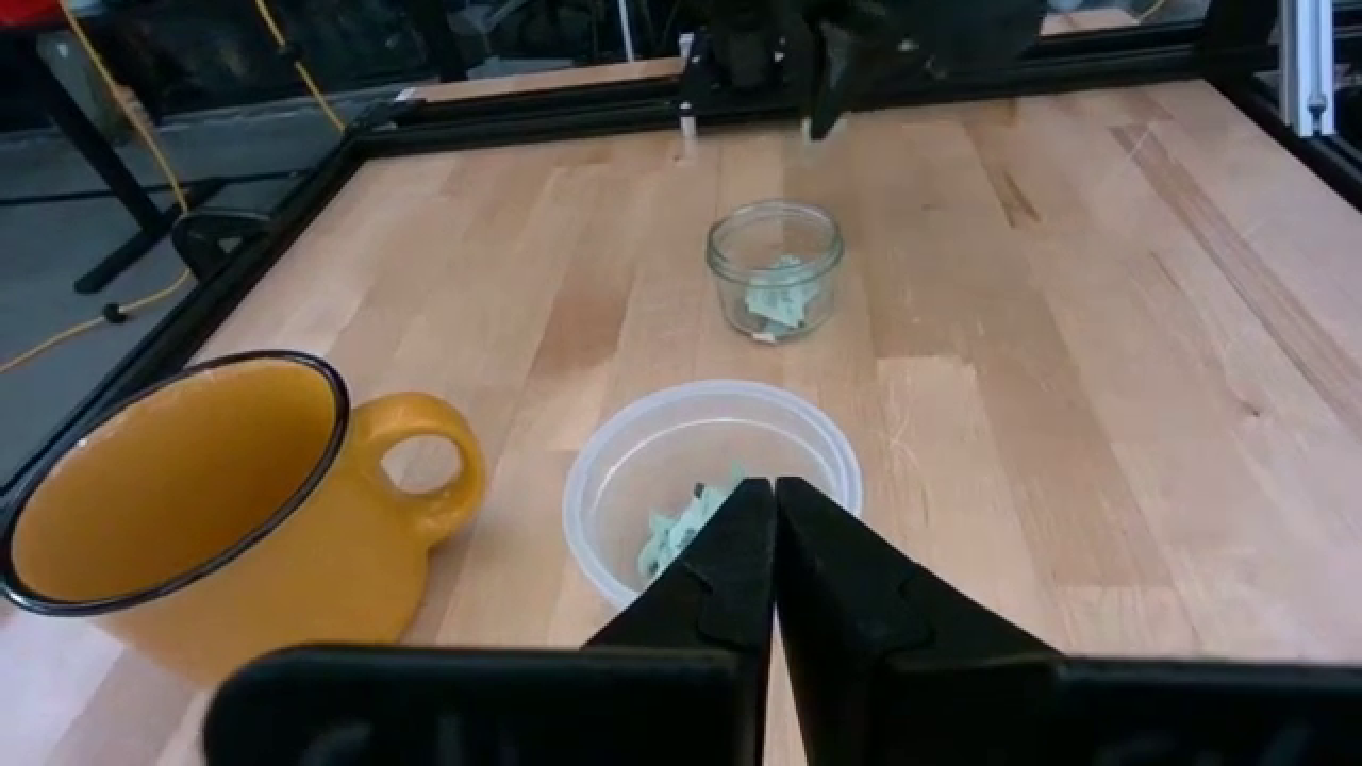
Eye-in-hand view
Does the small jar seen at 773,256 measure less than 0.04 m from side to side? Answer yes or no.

No.

